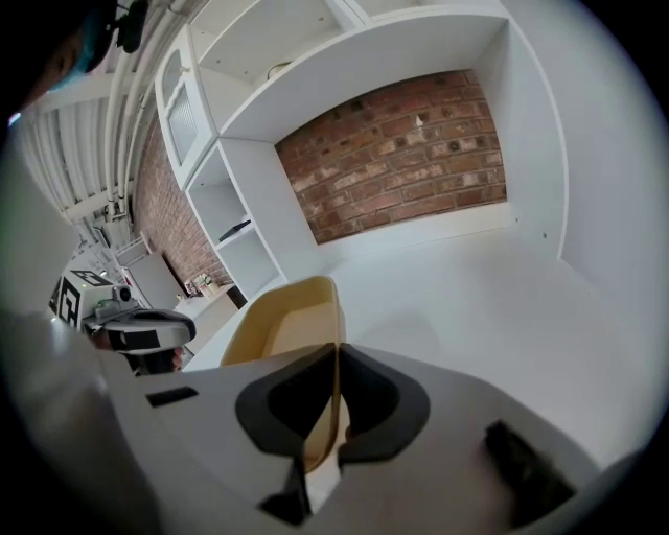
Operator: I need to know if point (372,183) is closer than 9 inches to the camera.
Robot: no
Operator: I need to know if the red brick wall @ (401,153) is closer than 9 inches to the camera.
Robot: no
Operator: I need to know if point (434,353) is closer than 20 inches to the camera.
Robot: yes
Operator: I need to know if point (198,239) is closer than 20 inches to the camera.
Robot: no
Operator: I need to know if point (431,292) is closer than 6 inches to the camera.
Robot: no
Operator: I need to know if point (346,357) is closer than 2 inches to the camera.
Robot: no
